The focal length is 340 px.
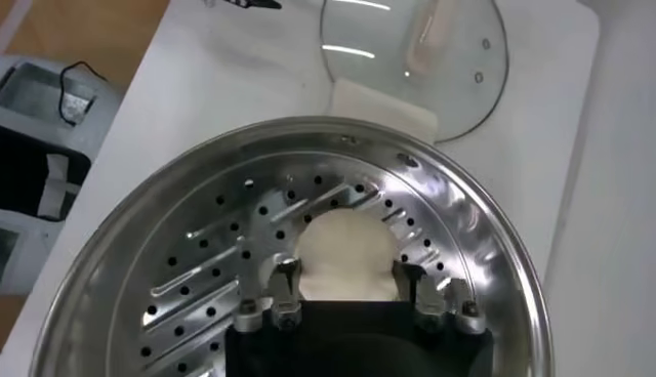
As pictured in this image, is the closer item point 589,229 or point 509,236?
point 509,236

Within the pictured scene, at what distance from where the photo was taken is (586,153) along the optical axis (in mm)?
490

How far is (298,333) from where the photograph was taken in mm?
140

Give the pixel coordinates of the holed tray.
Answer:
[205, 277]

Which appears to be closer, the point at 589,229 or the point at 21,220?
the point at 589,229

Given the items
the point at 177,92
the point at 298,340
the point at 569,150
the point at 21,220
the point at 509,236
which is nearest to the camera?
the point at 298,340

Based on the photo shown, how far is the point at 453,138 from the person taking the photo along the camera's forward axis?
45.8 centimetres

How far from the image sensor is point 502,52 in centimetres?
48.9

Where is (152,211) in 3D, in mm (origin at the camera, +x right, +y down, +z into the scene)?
(-129, 15, 239)

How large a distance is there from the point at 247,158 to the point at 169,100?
20.9 centimetres

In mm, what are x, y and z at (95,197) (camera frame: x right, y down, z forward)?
(-262, 8, 369)

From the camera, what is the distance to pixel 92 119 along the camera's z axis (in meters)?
0.82

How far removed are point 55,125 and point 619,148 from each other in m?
1.13

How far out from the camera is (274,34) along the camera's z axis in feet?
1.40

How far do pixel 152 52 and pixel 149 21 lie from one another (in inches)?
27.91

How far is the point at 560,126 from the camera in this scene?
50.2 centimetres

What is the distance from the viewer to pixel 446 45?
0.47 metres

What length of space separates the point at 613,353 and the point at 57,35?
1.32 meters
